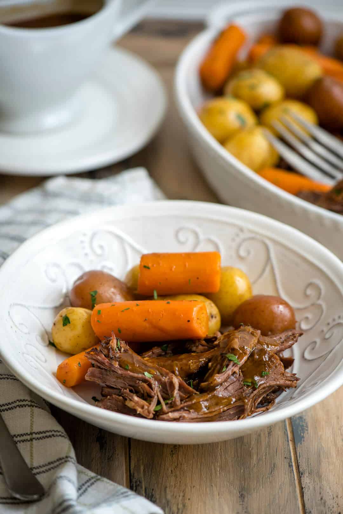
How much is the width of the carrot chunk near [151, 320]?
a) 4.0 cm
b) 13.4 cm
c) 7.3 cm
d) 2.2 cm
d
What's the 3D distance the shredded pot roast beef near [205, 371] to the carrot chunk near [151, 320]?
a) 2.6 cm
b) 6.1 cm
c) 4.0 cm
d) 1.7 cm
c
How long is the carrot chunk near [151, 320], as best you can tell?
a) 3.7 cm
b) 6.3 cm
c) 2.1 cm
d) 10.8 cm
b
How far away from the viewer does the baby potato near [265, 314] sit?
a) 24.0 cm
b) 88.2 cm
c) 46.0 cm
c
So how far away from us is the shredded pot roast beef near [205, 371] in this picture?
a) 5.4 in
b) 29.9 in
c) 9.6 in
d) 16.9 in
d
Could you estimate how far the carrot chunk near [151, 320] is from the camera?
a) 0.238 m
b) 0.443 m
b
